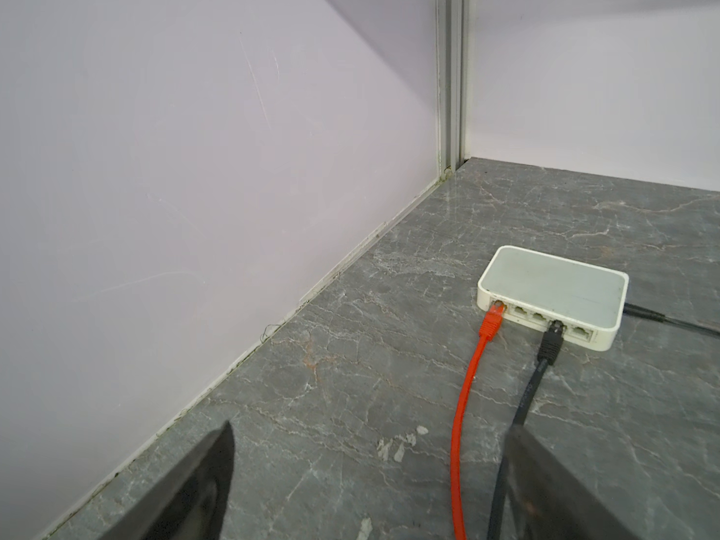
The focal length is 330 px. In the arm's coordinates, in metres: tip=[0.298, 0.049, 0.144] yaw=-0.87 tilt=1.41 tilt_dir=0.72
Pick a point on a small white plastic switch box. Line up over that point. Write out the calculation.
Small white plastic switch box: pixel (546, 288)
Where the gripper would land: below the picture
Error right in the picture ≈ 0.149 m
Error up in the picture ≈ 0.164 m
Picture right, in the arm's axes = (cos(yaw), sin(yaw)) = (cos(-0.87), sin(-0.87)) = (0.645, -0.764)
Picture up, in the arm's axes = (-sin(yaw), cos(yaw)) = (0.764, 0.645)
Move = error right × picture right + error up × picture up = 0.149 × (0.645, -0.764) + 0.164 × (0.764, 0.645) = (0.221, -0.008) m
Goal = tip + move = (0.298, 0.049) + (0.221, -0.008) = (0.519, 0.041) m
Distance to move = √(0.221² + (-0.008)²) = 0.221 m
Lined up already (within 0.02 m)? 0.221 ≥ 0.02, so no
